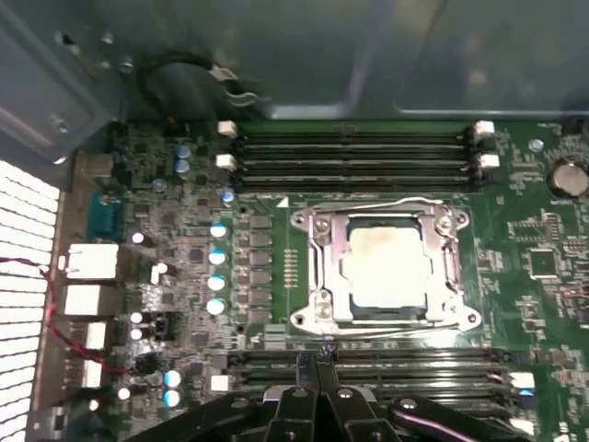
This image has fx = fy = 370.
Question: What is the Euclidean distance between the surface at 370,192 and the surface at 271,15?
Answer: 10.9 centimetres

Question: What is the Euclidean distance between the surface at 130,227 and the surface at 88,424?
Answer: 10.3 centimetres

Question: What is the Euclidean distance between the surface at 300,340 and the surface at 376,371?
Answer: 4.3 centimetres

